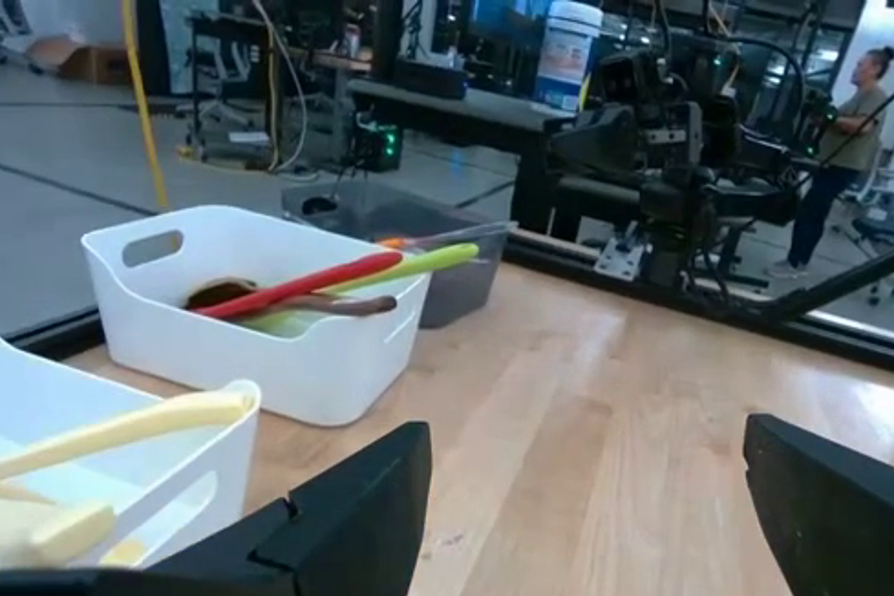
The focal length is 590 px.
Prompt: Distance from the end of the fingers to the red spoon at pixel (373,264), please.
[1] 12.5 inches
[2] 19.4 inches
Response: 1

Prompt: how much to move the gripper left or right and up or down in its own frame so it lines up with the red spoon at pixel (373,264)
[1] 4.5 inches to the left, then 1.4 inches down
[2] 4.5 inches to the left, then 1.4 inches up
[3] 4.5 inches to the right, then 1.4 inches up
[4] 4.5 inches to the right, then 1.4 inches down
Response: 1

